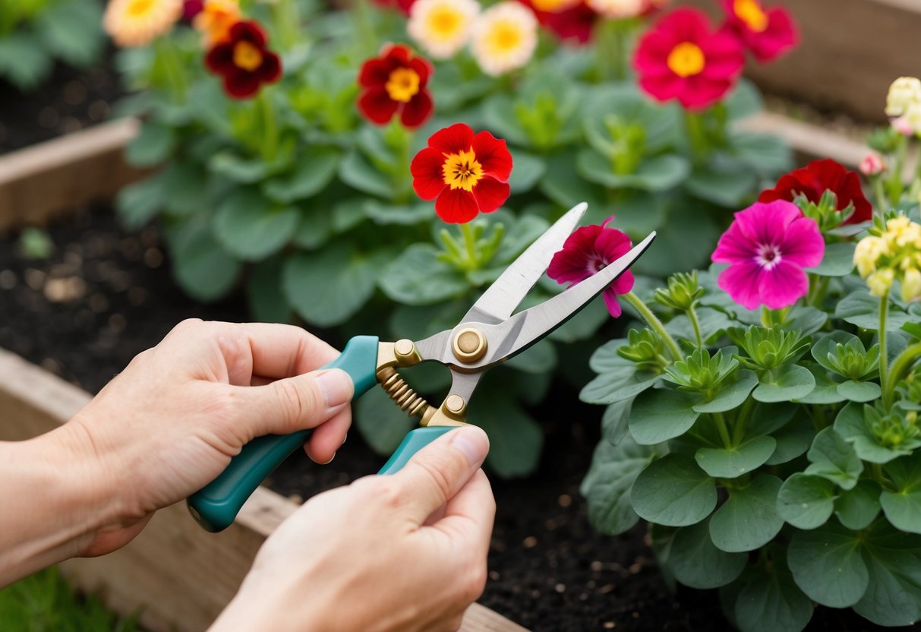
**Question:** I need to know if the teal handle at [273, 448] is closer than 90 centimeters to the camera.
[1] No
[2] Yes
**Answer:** 2

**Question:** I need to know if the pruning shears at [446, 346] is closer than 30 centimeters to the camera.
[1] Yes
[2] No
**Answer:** 2

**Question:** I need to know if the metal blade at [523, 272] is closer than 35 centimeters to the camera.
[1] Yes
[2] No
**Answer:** 2

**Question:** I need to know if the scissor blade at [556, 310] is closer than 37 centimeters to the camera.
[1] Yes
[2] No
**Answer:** 2

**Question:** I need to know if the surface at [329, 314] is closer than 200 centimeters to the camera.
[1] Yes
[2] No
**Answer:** 1

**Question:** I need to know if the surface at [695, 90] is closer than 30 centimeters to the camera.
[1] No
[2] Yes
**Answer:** 1

